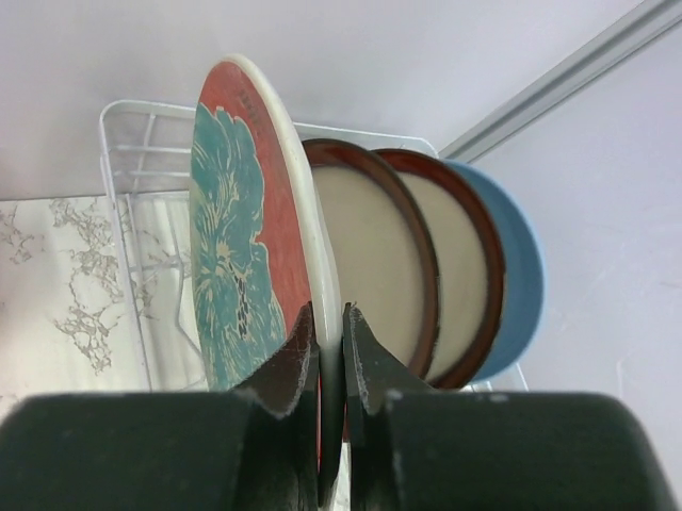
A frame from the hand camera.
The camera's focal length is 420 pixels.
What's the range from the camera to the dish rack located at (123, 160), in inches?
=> 11.8 in
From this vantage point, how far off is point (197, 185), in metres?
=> 0.256 m
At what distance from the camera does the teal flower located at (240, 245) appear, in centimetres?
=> 22.1 cm
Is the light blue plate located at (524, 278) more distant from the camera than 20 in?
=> No
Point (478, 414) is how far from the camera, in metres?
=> 0.033 m
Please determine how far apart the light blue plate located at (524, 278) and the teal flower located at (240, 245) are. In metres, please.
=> 0.210 m
